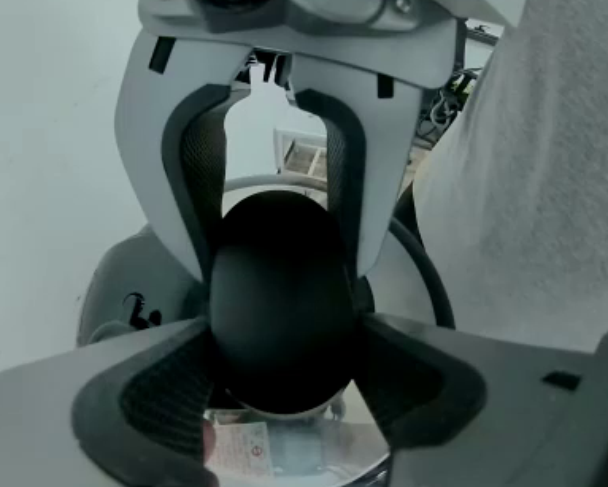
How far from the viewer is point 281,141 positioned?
1.358 metres

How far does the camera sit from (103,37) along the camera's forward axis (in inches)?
9.33

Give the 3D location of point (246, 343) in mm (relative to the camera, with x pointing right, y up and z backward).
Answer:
(-20, -36, -83)

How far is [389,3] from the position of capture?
0.054 metres

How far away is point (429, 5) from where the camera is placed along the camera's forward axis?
5.9cm

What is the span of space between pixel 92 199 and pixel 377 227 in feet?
1.666

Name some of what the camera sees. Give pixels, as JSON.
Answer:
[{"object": "shiny metal lid", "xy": [302, 462]}]

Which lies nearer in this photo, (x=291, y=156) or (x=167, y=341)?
(x=167, y=341)

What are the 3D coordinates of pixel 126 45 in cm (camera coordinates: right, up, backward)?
(-33.9, 37.0, -28.4)

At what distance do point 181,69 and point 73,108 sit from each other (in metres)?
0.415

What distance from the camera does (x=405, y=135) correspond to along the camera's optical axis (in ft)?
0.312

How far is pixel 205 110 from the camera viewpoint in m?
0.083

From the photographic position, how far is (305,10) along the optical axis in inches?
2.07

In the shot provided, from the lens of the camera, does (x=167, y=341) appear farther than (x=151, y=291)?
No

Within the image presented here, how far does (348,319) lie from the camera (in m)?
0.091

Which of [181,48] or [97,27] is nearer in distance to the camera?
[181,48]

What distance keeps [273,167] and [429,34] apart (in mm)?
1445

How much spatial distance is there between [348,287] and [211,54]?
0.349 feet
